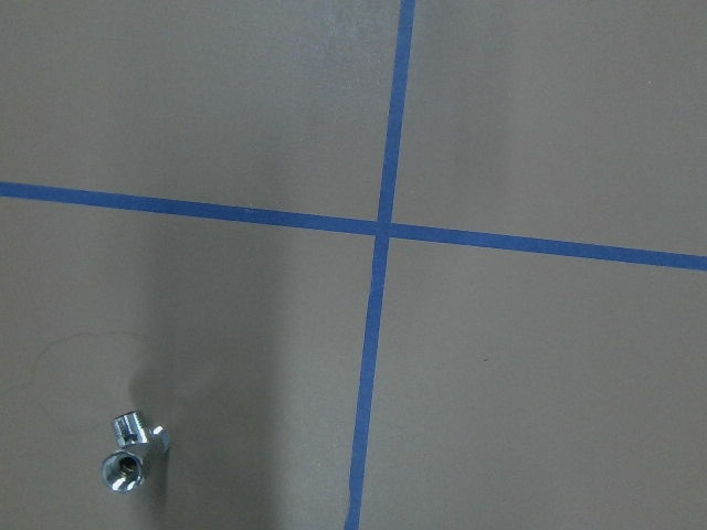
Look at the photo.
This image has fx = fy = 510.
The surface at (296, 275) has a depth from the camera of 14.2 inches.
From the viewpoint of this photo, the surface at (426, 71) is 14.3 inches away.
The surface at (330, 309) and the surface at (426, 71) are 7.2 inches apart.
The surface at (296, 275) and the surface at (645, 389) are 10.6 inches apart.
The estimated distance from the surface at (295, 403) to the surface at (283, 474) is 2.0 inches.
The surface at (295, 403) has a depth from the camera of 14.3 inches.
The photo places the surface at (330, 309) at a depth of 14.3 inches.
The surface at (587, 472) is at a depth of 14.7 inches.
